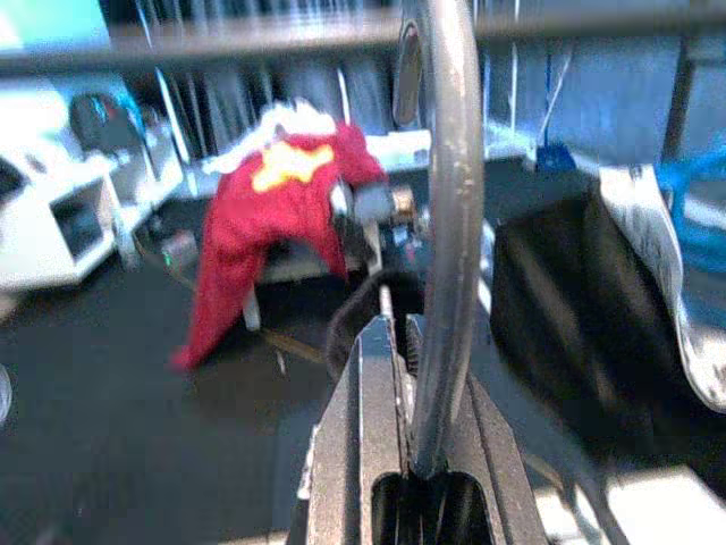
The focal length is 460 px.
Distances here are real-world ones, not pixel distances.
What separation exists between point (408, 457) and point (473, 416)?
14mm

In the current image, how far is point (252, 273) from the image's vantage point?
1.242 m

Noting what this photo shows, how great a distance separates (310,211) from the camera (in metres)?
1.241

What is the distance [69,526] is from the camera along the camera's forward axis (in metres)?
0.923

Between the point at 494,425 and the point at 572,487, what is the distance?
0.990 m

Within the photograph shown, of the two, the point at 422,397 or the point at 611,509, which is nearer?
the point at 422,397

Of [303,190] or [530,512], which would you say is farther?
[303,190]

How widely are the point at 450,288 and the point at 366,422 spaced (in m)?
0.028

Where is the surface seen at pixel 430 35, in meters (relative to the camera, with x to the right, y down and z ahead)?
(0.009, -0.030, 0.060)

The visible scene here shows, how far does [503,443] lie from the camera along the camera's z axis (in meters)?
0.072

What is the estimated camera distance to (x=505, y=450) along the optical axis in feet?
0.234

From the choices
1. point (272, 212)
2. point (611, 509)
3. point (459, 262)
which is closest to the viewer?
point (459, 262)

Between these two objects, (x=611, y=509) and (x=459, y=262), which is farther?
(x=611, y=509)

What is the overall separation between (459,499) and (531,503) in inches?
0.40

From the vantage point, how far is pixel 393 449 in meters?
0.069

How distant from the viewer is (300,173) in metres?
1.366

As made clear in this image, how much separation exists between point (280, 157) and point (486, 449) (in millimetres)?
1462

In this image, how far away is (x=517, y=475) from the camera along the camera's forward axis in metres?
0.068

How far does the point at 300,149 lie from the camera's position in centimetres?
150.1

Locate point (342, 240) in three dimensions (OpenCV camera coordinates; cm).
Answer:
(-5.5, -6.3, 115.1)

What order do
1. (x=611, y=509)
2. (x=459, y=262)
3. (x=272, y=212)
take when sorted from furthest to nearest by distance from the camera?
(x=272, y=212) → (x=611, y=509) → (x=459, y=262)

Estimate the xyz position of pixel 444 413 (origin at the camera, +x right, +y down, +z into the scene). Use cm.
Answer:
(1.0, 1.9, 6.0)
